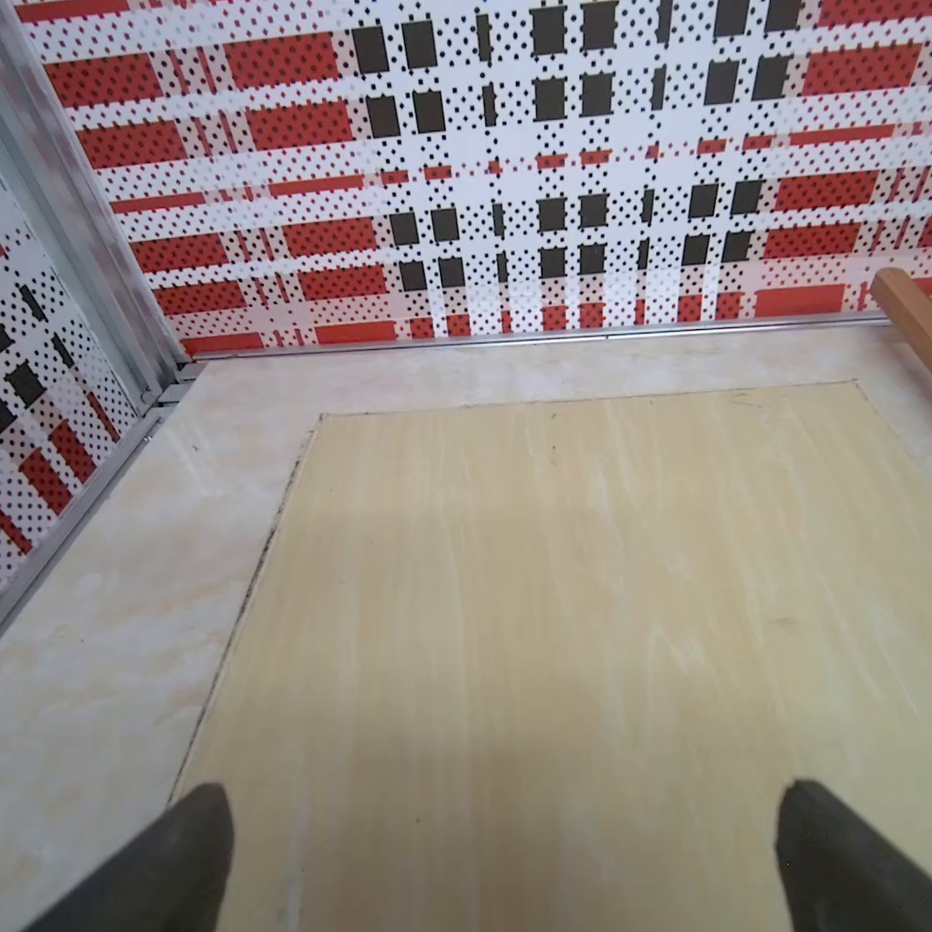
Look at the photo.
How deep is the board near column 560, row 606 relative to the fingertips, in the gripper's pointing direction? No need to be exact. ~5 inches
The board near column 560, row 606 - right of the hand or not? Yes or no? Yes
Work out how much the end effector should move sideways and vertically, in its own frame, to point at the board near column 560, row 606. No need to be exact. Right 1 inch and down 2 inches
